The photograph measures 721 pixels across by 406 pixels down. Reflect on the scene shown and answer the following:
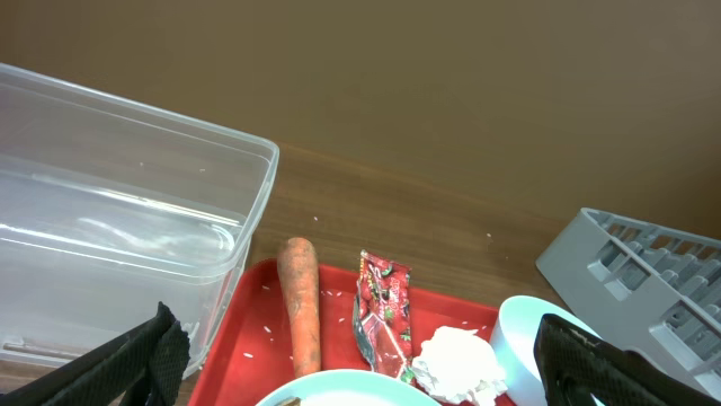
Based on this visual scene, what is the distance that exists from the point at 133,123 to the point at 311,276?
0.208m

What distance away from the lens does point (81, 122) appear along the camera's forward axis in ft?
1.054

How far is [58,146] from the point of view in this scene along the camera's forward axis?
33.4 centimetres

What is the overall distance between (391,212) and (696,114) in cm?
56.3

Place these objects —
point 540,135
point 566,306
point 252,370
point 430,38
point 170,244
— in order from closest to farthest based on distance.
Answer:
point 252,370, point 170,244, point 566,306, point 430,38, point 540,135

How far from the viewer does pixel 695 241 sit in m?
0.550

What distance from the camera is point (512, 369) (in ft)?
0.940

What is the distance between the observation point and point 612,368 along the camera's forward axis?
66 millimetres

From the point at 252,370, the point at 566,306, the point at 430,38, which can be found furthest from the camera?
the point at 430,38

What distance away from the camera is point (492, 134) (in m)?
0.617

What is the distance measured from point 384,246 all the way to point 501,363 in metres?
0.190

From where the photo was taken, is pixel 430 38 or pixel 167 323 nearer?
pixel 167 323

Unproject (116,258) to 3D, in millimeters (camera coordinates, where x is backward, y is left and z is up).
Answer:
(-171, 115, -26)

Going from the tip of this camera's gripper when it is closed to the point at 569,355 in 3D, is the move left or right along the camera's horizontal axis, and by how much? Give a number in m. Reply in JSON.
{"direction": "right", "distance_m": 0.047}

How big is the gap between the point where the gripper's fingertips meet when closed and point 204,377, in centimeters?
18.0

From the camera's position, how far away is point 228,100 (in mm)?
563

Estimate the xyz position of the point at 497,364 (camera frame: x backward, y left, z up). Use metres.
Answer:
(-0.292, -0.109, -0.129)

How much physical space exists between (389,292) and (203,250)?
17.6 cm

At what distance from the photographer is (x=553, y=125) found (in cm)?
61.4

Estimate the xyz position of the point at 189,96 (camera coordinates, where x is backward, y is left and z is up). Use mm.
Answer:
(-556, 263, 164)

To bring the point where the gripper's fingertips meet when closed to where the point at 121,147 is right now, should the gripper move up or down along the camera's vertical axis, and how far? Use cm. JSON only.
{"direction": "up", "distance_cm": 8.6}

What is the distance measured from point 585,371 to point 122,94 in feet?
2.150

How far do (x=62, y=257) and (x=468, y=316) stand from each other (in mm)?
334

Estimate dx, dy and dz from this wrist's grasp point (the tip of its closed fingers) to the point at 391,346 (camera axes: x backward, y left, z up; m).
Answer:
(-0.200, -0.025, -0.082)

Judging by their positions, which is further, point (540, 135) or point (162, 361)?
point (540, 135)

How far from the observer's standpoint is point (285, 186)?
1.594 feet

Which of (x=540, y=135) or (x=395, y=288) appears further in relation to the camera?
(x=540, y=135)
